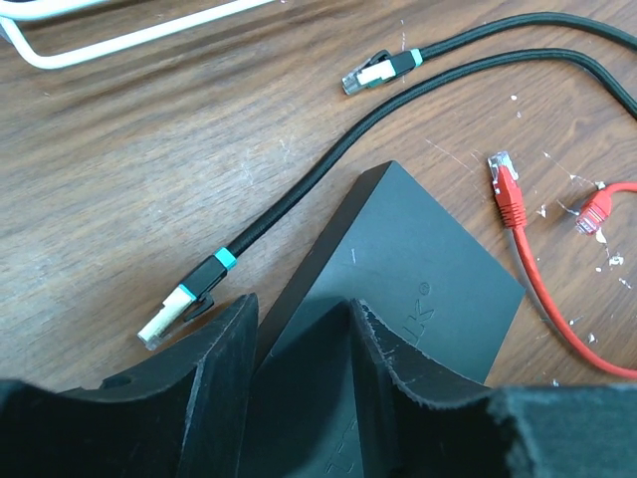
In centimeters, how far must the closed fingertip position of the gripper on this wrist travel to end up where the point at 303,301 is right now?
0.7

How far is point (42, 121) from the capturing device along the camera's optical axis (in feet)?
0.439

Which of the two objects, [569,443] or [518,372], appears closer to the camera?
[569,443]

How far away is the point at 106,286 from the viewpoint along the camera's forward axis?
139mm

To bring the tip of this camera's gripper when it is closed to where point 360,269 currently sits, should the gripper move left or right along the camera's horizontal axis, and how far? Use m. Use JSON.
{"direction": "right", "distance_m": 0.022}

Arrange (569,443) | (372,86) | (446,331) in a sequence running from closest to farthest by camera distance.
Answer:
1. (569,443)
2. (446,331)
3. (372,86)

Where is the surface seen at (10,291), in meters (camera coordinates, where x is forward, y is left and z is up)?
(0.127, 0.105, -0.016)

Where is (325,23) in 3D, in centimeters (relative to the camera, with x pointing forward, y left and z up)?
(18.3, 0.0, 10.4)

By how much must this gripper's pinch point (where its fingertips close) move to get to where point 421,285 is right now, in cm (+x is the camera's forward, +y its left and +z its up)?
(1.5, -4.9, 0.6)

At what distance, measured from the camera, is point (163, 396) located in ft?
0.198

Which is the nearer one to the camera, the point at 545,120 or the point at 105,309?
the point at 105,309

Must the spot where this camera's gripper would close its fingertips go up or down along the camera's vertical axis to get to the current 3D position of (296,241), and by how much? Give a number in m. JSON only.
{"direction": "up", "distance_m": 0.025}

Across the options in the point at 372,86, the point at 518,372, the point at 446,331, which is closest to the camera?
the point at 446,331

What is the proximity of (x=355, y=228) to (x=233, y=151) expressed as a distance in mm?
60

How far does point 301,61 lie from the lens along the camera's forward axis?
0.579 feet

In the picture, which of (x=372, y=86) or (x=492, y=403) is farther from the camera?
(x=372, y=86)

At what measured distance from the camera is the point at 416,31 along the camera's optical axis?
0.206 metres

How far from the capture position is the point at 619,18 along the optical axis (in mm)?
288

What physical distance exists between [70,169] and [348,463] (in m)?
0.148

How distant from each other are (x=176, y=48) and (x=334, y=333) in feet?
0.422

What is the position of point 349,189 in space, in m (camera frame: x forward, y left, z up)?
(0.183, -0.012, 0.025)

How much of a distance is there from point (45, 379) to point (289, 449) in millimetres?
86

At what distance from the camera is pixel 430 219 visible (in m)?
0.167

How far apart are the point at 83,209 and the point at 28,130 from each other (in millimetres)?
31

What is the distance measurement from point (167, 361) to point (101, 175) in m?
0.089

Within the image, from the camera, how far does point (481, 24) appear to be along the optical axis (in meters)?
0.227

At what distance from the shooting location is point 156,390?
6.4 centimetres
